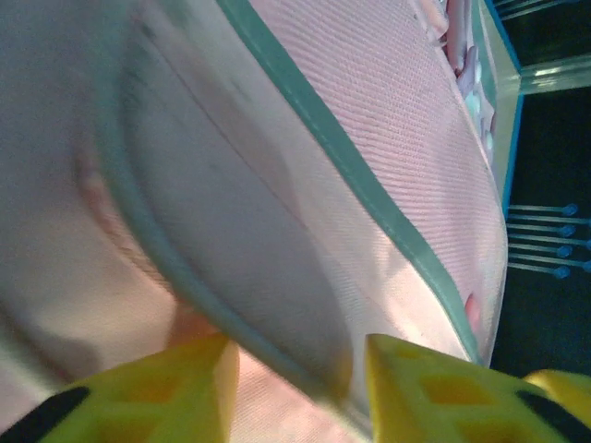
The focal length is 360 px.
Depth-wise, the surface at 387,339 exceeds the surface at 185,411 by 2.7 centimetres.
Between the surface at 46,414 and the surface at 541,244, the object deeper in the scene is the surface at 541,244.
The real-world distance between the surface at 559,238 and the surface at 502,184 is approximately 13.4 centimetres.
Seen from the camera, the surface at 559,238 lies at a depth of 62.6 centimetres.
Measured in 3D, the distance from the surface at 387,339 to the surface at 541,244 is 70.1 centimetres.
